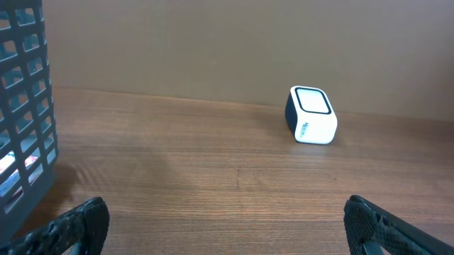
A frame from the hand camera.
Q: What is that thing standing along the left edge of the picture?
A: It is a blue-grey plastic basket or bin with a grid of square holes in its side.
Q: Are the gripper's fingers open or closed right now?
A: Wide open
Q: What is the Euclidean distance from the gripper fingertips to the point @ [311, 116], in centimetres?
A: about 42.7cm
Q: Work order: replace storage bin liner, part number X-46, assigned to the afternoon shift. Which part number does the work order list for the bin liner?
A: X-46
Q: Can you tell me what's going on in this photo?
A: A gripper's two dark fingers reach over a wooden surface that holds a small white and dark blue block-like object and a blue-grey holed basket, with a plain pale wall behind.
